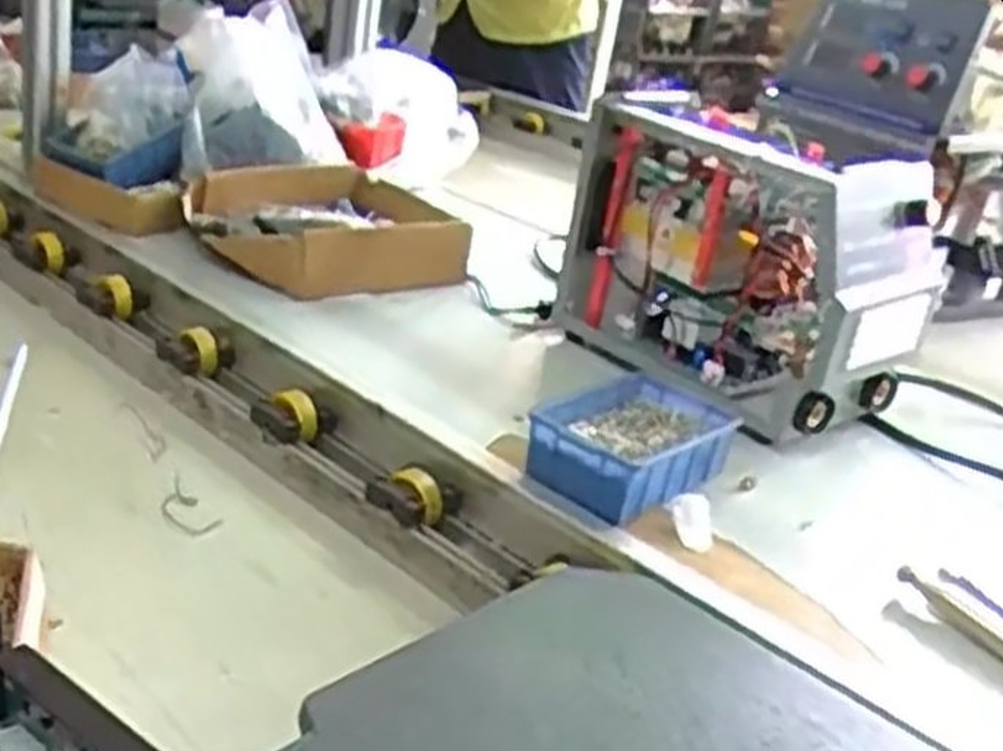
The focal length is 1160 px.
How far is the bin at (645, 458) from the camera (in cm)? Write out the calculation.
Edge pixels: (527, 449), (729, 449)
Real span ~ 15.1 cm
Span in pixels = 729 - 527 = 202 px
Depth = focal length * real span / span in pixels = 1160 * 15.1 / 202 = 86.7 cm
